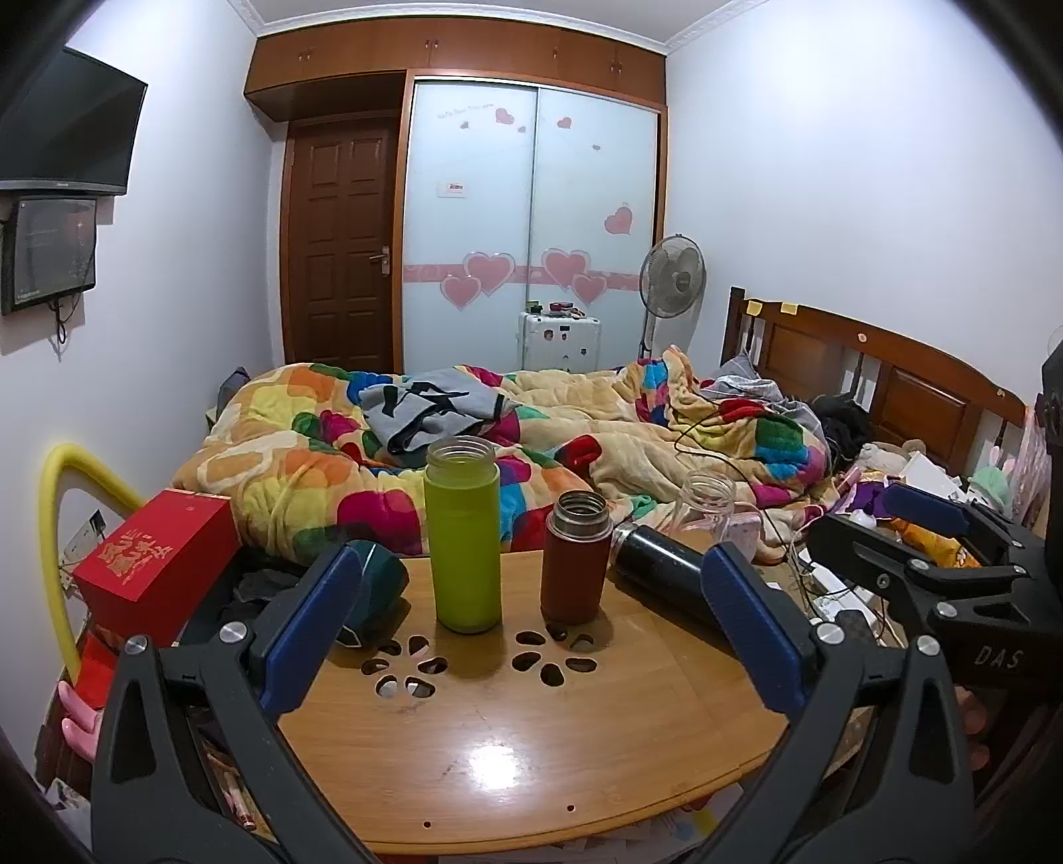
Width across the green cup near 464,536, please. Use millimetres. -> Approximately 60 millimetres.
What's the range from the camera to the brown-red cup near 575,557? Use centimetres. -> Approximately 33.6 centimetres.
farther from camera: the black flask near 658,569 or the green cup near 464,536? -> The black flask lies farther out.
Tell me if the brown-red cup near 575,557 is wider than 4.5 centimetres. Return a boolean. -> true
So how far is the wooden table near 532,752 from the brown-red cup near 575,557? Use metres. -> approx 0.171 metres
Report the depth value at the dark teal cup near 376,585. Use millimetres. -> Maybe 330 millimetres.
